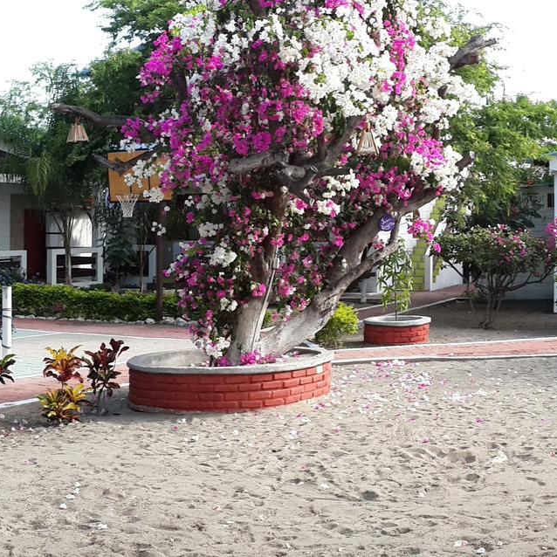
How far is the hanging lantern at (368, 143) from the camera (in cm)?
816.4
